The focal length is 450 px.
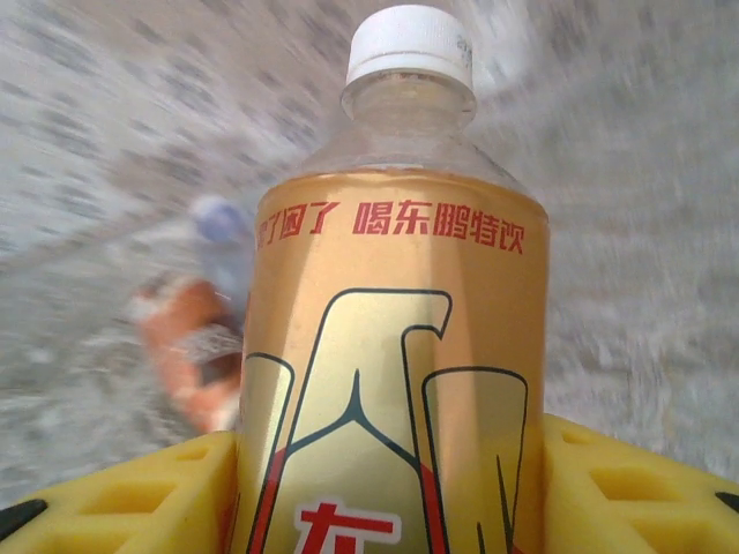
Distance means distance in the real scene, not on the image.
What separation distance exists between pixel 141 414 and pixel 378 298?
13.17 inches

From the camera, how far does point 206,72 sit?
1.111 feet

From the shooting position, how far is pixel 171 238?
41.9 cm

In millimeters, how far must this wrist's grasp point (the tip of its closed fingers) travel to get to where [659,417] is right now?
212

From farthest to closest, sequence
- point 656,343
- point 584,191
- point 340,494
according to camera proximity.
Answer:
point 584,191 > point 656,343 > point 340,494

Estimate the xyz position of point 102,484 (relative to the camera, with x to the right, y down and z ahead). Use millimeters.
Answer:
(-41, 31, 68)

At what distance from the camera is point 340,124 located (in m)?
0.394

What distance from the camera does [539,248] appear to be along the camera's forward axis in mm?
80

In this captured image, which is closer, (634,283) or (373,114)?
(373,114)

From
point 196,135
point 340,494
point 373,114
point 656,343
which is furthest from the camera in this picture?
point 196,135

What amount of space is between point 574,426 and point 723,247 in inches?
10.02

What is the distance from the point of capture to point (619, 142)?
321mm

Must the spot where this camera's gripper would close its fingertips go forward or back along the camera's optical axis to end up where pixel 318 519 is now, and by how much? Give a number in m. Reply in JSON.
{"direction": "back", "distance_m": 0.028}

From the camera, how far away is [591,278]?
0.282m

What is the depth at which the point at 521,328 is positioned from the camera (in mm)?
75

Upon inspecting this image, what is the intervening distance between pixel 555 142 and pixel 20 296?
52.0 centimetres

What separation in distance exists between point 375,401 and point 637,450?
0.153 ft

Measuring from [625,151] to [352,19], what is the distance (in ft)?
0.705

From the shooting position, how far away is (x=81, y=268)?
1.442 feet

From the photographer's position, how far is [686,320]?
0.253 m

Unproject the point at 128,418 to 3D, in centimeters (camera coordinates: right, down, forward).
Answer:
(-18.4, 10.7, 33.9)

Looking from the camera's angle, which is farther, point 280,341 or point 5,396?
point 5,396

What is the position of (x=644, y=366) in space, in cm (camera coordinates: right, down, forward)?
(15.3, 5.0, 24.9)

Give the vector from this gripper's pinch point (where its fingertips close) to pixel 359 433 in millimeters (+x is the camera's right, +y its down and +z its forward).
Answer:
(-3, -12, -27)

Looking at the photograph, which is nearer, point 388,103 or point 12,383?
point 388,103

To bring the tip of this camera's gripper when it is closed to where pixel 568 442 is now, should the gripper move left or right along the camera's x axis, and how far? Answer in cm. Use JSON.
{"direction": "right", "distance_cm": 3.4}

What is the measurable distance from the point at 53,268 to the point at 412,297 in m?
0.505
